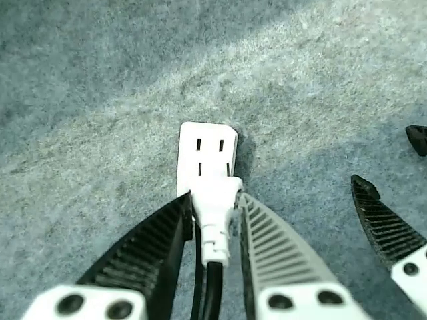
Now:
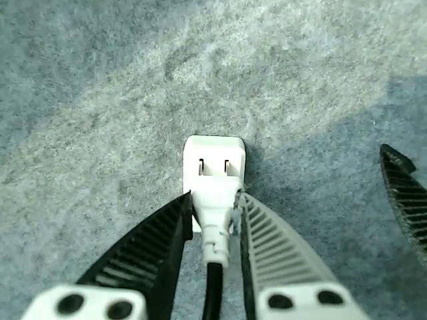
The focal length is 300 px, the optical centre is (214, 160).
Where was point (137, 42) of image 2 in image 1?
[163, 67]
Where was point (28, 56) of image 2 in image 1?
[70, 65]
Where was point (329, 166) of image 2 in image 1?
[308, 191]
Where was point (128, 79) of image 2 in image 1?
[149, 94]
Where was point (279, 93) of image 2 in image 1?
[271, 122]
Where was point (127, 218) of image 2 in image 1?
[121, 219]
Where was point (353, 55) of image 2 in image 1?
[331, 99]
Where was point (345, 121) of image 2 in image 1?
[322, 153]
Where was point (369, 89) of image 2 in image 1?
[343, 128]
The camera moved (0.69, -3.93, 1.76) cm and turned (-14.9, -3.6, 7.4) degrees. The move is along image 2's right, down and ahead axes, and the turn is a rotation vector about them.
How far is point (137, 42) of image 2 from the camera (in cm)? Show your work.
In image 1: (163, 67)
Lens distortion: small
Without the rotation = (163, 67) rotated by (14.9, 3.6, -7.4) degrees = (159, -19)
Shift in y = -19 - 42 = -61 px
Pixels from centre = -19 - 160 = -179 px
Depth = (focal length · move down - pixels from centre · move ahead) / shift = (300 · (-3.93) - (-179) · 1.76) / (-61) = (-1179 - (-315.04)) / (-61) = -863.96 / (-61) = 14.2 cm
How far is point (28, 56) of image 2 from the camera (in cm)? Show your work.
In image 1: (70, 65)
Lens distortion: small
Without the rotation = (70, 65) rotated by (14.9, 3.6, -7.4) degrees = (60, -5)
Shift in y = -5 - 56 = -61 px
Pixels from centre = -5 - 160 = -165 px
Depth = (focal length · move down - pixels from centre · move ahead) / shift = (300 · (-3.93) - (-165) · 1.76) / (-61) = (-1179 - (-290.4)) / (-61) = -888.6 / (-61) = 14.6 cm
